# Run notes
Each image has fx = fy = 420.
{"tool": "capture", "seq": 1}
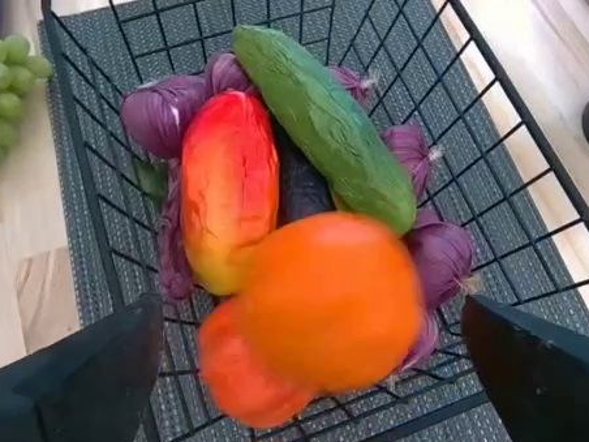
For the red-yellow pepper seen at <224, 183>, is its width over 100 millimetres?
no
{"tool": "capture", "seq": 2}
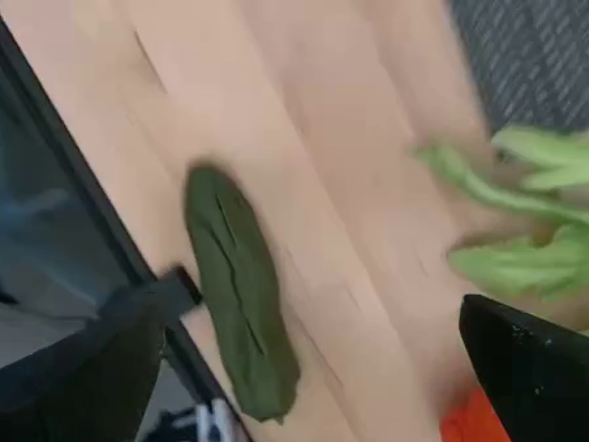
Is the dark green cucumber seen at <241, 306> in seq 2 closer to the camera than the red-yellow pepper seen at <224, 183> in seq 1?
yes
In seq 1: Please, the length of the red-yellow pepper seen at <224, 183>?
approximately 120 millimetres
